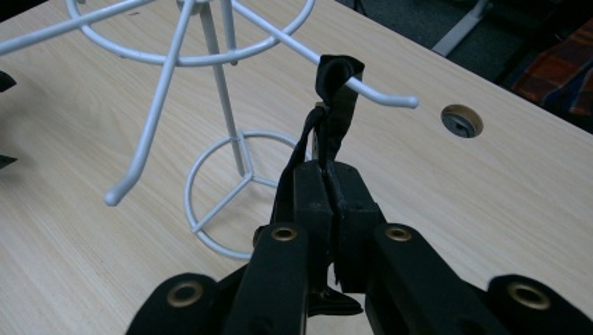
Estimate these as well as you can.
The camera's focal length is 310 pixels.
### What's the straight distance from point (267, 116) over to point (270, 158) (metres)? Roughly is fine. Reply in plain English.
The 3D distance between point (267, 116) and point (270, 158) comes to 0.06 m.

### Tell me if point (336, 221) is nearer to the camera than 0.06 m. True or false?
False

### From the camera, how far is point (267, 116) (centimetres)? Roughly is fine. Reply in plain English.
Measured from the camera, point (267, 116) is 35 cm away.

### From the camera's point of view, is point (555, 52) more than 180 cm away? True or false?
False

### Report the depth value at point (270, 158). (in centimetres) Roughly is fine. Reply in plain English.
The z-distance from the camera to point (270, 158) is 32 cm.

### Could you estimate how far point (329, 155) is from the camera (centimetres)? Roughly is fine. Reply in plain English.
The camera is separated from point (329, 155) by 12 cm.

